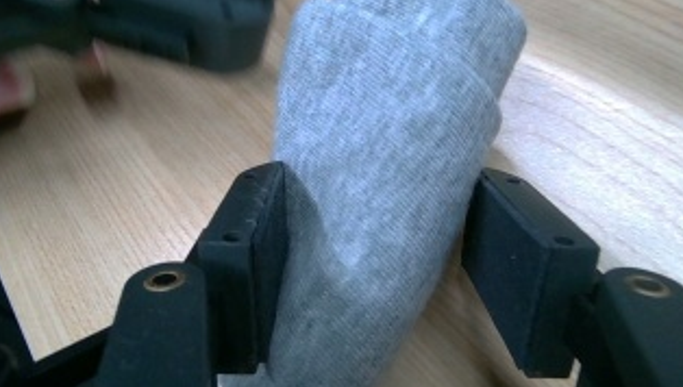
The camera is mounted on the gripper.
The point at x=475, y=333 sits 10.6 centimeters from the camera.
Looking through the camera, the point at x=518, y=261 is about 7.2 centimeters away.
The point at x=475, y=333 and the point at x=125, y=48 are 10.8 centimeters apart.
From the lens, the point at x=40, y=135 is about 18.1 centimeters away.
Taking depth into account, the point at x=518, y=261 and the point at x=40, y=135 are 18.3 centimeters apart.
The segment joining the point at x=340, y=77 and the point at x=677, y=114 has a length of 8.2 centimeters.
